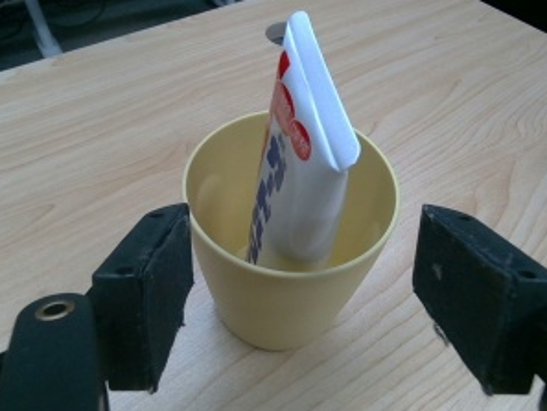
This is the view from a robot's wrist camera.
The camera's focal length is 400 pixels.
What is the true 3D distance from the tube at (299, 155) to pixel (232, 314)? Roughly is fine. 11 centimetres.
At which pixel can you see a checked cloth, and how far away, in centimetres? Not in frame.
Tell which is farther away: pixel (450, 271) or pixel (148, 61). Pixel (148, 61).
